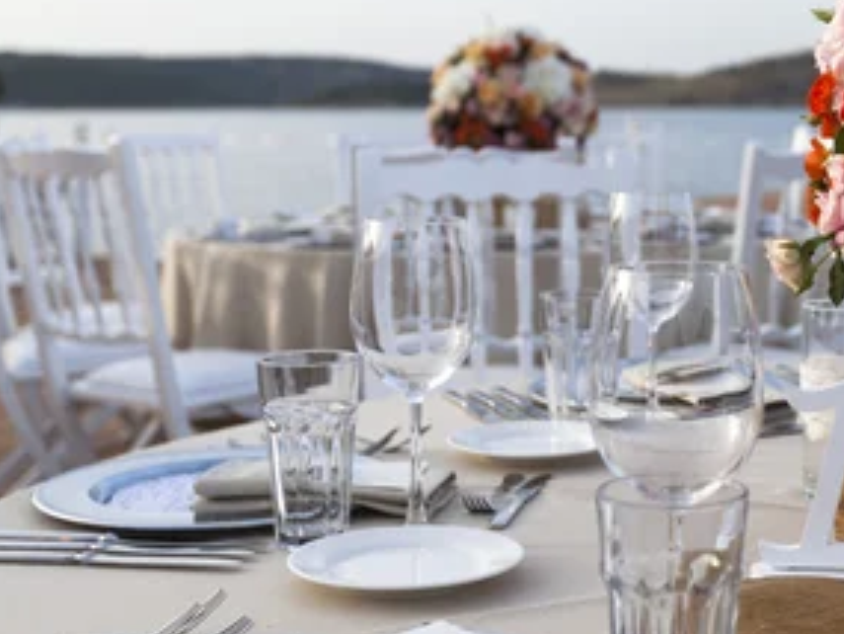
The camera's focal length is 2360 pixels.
<question>For this image, determine the depth of the wine glass at (x=416, y=318). (Unit: m)</question>
<answer>1.6 m</answer>
<question>Please compute the straight-line distance between the wine glass at (x=416, y=318) and the water glass at (x=670, y=626). (Unit: m)</question>
<answer>0.5 m</answer>
<question>Quick one: depth of the water glass at (x=670, y=626) (m)?</question>
<answer>1.2 m</answer>
<question>How far away does point (x=697, y=386) sit from the point where this was shot (m)?</question>
<answer>1.3 m</answer>
<question>Which lies at a shorter distance from the camera: point (x=318, y=496) or point (x=688, y=626)?</question>
<answer>point (x=688, y=626)</answer>
